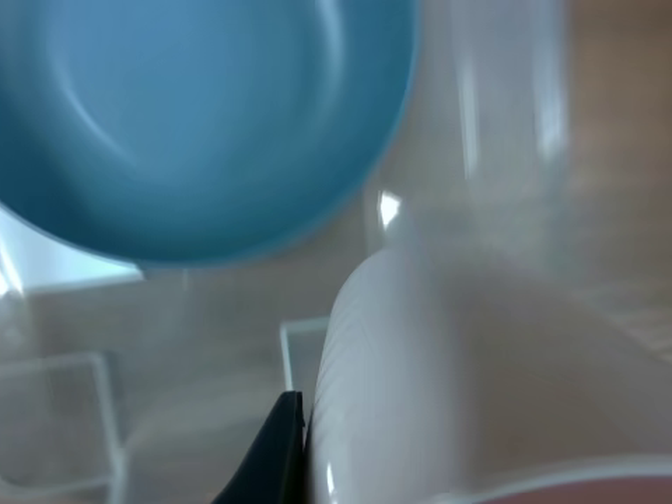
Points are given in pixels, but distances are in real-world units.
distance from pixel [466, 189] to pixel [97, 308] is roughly 0.23m
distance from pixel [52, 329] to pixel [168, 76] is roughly 0.15m
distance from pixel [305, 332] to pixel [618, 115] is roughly 0.26m
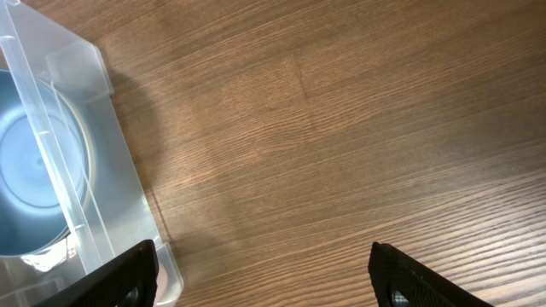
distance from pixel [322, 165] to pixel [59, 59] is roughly 0.30m
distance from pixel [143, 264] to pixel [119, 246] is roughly 0.23m
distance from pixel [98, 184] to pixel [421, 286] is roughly 0.30m
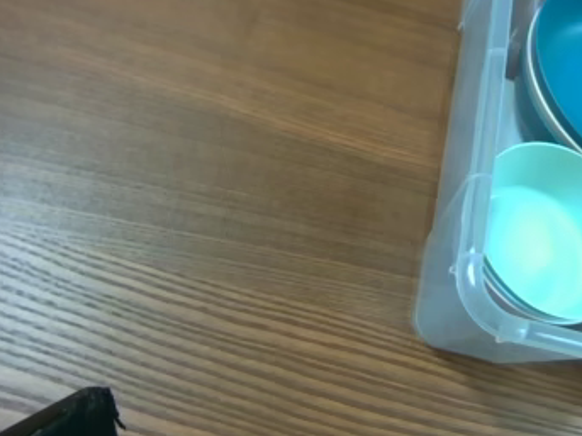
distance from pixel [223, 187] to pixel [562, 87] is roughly 0.27m
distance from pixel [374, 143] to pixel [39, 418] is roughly 0.35m
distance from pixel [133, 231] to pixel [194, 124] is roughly 0.09m
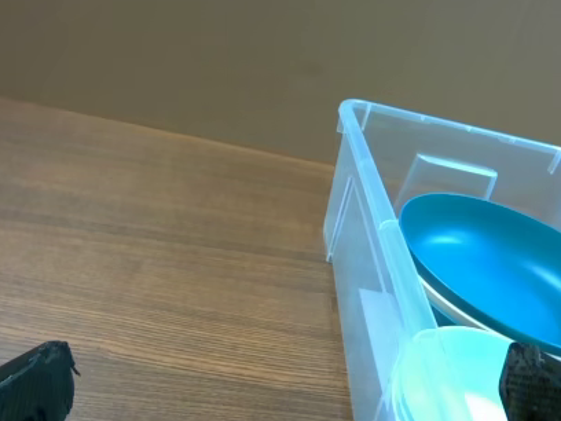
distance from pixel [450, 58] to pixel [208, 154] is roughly 0.33m
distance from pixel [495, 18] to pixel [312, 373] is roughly 0.47m
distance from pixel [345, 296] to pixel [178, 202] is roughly 0.21m
